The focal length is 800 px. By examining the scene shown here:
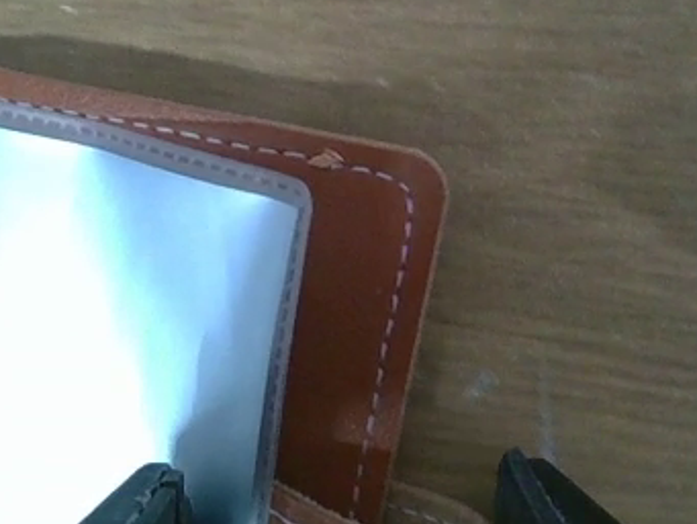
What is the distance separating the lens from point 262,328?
0.292 feet

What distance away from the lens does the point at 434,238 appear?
90mm

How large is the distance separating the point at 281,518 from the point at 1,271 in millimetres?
45

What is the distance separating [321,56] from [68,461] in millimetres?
58

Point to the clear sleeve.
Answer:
(74,394)

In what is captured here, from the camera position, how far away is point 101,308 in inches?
3.72

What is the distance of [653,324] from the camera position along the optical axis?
92 mm

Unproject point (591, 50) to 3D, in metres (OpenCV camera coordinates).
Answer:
(0.027, -0.024, 0.089)

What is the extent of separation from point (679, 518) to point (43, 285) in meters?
0.080

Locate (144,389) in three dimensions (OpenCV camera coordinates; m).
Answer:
(-0.024, 0.015, 0.094)

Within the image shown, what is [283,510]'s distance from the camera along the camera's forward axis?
0.299ft

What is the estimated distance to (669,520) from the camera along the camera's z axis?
0.095 metres

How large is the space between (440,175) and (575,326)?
0.024 metres

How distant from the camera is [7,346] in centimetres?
9.9

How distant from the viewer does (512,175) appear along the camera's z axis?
0.303 ft
